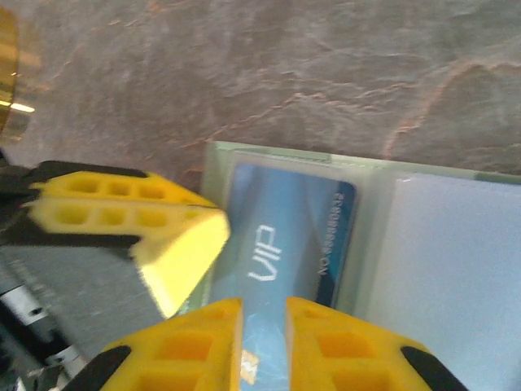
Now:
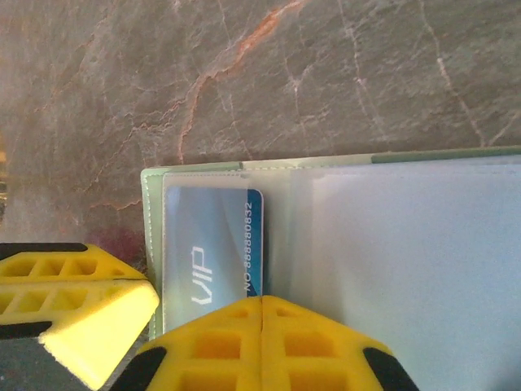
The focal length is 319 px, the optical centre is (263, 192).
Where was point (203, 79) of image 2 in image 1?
[464, 66]
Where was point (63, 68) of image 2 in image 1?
out of view
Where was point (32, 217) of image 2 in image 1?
[86, 150]
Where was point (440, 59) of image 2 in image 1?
out of view
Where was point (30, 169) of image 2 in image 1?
[92, 92]
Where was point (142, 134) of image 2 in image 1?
[314, 107]
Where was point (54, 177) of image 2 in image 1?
[131, 114]
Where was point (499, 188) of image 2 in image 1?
out of view
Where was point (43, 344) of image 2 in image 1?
moved
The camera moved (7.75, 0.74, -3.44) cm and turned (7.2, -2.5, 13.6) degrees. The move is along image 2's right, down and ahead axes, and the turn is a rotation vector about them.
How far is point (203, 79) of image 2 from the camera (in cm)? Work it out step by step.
Match in image 1: (464, 66)
Lens distortion: small
Corrected for the turn = (464, 66) rotated by (-7.2, 2.5, -13.6) degrees = (443, 64)
Disparity in x = 443 - 203 = 240 px
Pixels from centre = 443 - 263 = 180 px
Depth = (focal length * move right - pixels from centre * move ahead) / disparity = (319 * 7.75 - 180 * (-3.44)) / 240 = (2472.25 - (-619.2)) / 240 = 3091.45 / 240 = 12.9 cm
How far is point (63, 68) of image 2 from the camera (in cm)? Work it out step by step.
Match in image 1: out of view, so can't triangulate
Estimated depth ~ 22.3 cm
